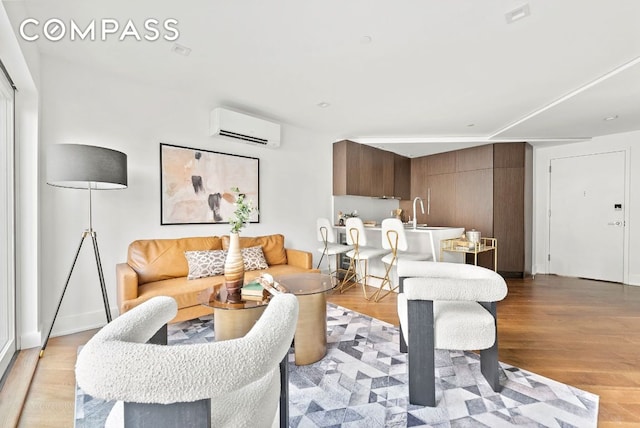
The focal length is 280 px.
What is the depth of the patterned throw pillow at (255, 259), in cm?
312.3
